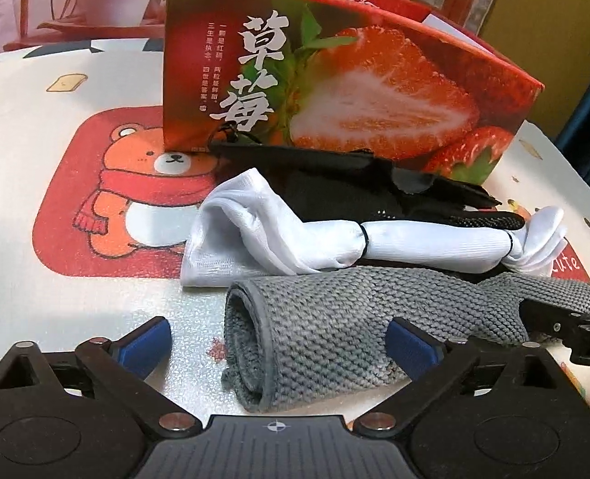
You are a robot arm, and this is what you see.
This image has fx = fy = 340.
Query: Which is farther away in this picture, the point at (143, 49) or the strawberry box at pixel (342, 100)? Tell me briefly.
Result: The point at (143, 49) is further.
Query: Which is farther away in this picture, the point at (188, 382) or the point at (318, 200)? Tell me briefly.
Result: The point at (318, 200) is further.
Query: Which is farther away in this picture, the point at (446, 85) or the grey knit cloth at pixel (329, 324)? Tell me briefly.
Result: The point at (446, 85) is further.
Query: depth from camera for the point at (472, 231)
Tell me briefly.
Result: 0.206 m.
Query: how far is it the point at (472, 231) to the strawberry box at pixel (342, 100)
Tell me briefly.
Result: They're about 0.126 m apart.
